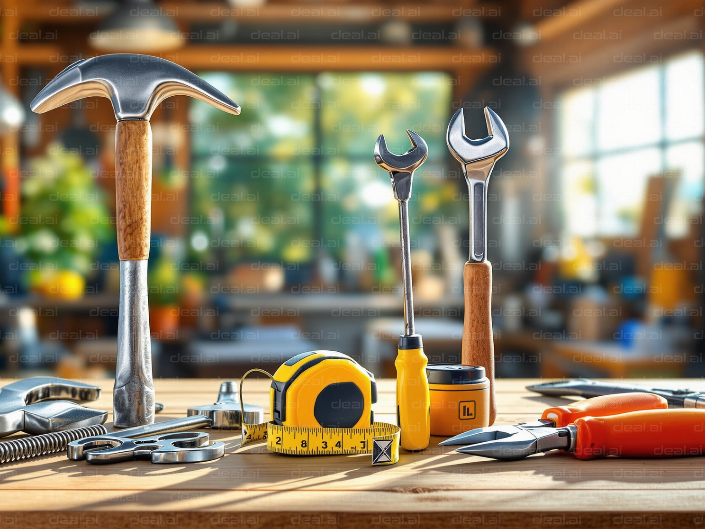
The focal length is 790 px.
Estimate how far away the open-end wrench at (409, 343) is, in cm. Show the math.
Edge pixels: (407, 130), (409, 449)
True size across the line of sight ≈ 28.6 cm
Size in the image = sqrt((409 - 407)^2 + (449 - 130)^2) = 319 px
Depth = focal length * true size / size in the image = 790 * 28.6 / 319 = 70.8 cm
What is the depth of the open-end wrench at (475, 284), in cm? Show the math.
Edge pixels: (489, 106), (489, 424)
True size across the line of sight ≈ 31.0 cm
Size in the image = 424 - 106 = 318 px
Depth = focal length * true size / size in the image = 790 * 31.0 / 318 = 77.0 cm
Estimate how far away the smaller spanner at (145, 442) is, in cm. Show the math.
Edge pixels: (67, 453), (223, 443)
True size across the line of sight ≈ 13.3 cm
Size in the image = sqrt((223 - 67)^2 + (453 - 443)^2) = 156 px
Depth = focal length * true size / size in the image = 790 * 13.3 / 156 = 67.4 cm
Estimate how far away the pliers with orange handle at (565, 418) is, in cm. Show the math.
Edge pixels: (439, 443), (665, 400)
True size across the line of sight ≈ 22.0 cm
Size in the image = sqrt((665 - 439)^2 + (443 - 400)^2) = 230 px
Depth = focal length * true size / size in the image = 790 * 22.0 / 230 = 75.6 cm
